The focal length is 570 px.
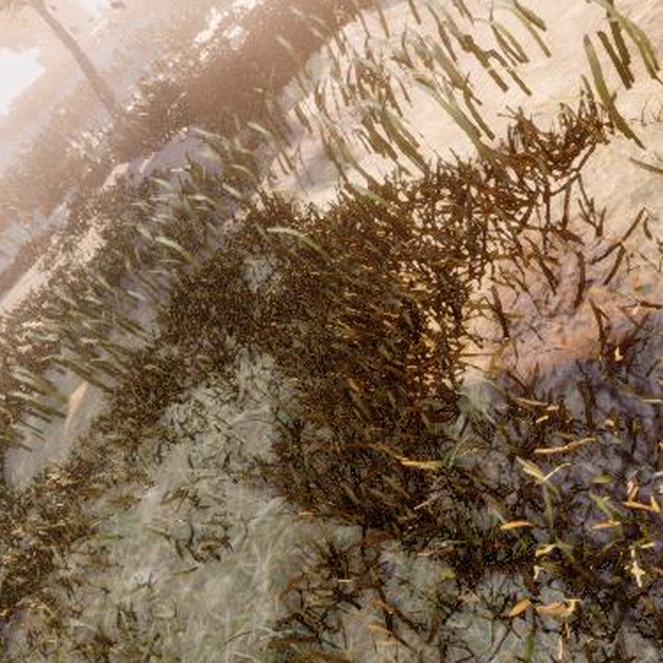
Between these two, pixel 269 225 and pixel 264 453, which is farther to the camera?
pixel 269 225

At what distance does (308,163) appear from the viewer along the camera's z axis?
9679 mm

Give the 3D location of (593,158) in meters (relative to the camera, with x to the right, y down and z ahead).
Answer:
(1.91, -1.30, 4.28)

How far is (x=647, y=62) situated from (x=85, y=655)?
6890 mm

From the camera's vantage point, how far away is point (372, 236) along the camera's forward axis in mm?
6670

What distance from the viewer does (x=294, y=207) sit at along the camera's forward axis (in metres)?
8.44

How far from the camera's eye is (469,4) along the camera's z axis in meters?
10.7

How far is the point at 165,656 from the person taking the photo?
494cm

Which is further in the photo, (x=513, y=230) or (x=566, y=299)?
(x=513, y=230)

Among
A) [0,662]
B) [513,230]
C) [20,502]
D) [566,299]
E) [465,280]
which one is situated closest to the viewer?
[566,299]

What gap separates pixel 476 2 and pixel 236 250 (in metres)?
6.85

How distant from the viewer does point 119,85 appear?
29719mm

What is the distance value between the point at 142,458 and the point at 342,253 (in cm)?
335

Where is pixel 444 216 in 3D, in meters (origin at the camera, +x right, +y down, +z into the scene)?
(1.11, -1.17, 5.72)

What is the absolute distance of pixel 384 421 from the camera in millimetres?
4981

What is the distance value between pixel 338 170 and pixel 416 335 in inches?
176

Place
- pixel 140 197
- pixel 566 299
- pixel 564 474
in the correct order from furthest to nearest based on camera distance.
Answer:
1. pixel 140 197
2. pixel 566 299
3. pixel 564 474

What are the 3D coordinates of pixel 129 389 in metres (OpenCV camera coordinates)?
(-2.86, 0.80, 7.81)

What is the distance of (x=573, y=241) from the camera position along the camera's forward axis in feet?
13.0

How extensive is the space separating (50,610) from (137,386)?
2.90 metres

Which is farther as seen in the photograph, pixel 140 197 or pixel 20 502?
pixel 140 197

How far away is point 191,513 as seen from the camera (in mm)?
5938

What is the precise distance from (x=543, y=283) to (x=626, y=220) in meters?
0.62
